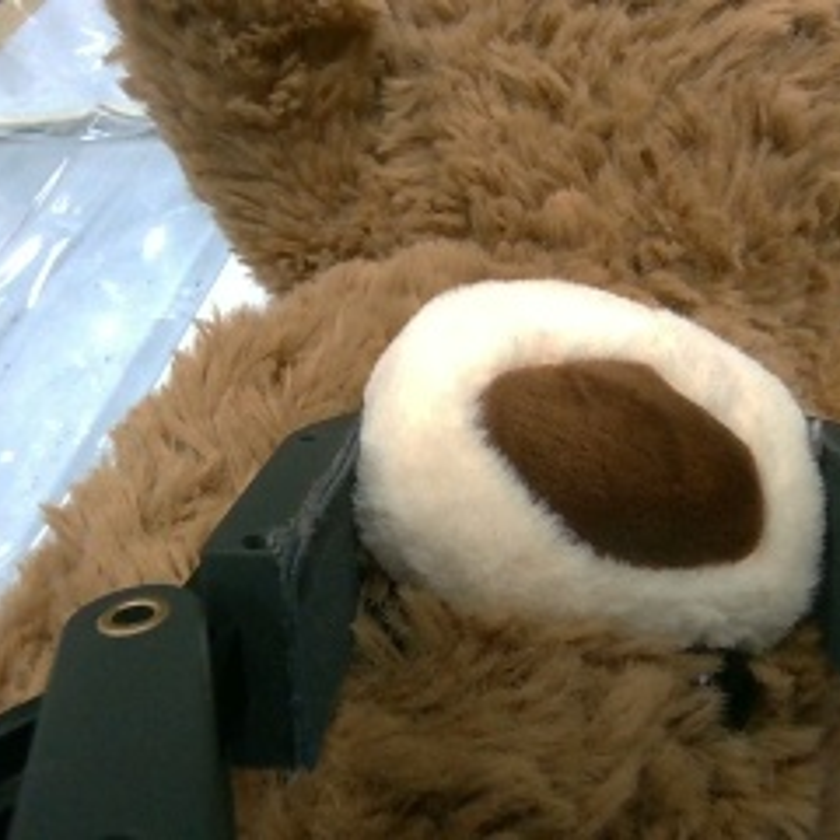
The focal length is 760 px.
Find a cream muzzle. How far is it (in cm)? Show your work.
Pixel: (593, 474)
Endpoints: (364, 420), (821, 494)
Apparent span = √((821 - 364)² + (494 - 420)²) = 463 px
True span ≈ 5.5 cm
Depth = focal length · true span / apparent span = 760 · 5.5 / 463 = 9.0 cm
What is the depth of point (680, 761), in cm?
8.6
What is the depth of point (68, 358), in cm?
26.1
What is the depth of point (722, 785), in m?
0.087
